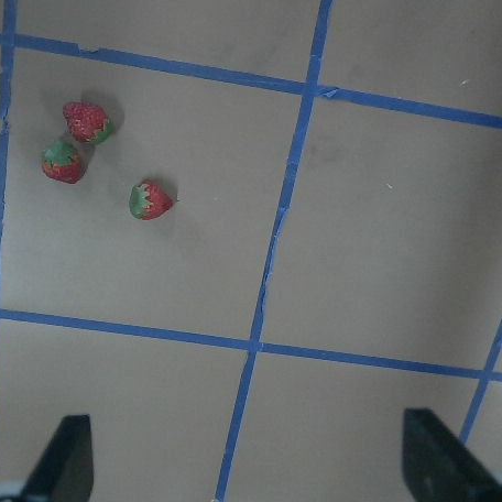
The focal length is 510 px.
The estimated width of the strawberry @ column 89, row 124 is 33 mm.
